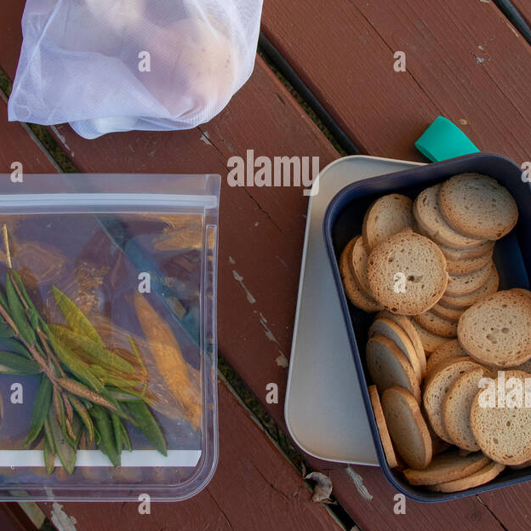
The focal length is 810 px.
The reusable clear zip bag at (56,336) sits 53.6 centimeters from the camera.
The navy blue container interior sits 52.8 centimeters from the camera.
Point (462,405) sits 49.3 centimeters from the camera.
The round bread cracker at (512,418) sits 47.9 centimeters from the camera.
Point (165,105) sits 50.7 centimeters from the camera.
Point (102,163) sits 55.0 centimeters from the camera.
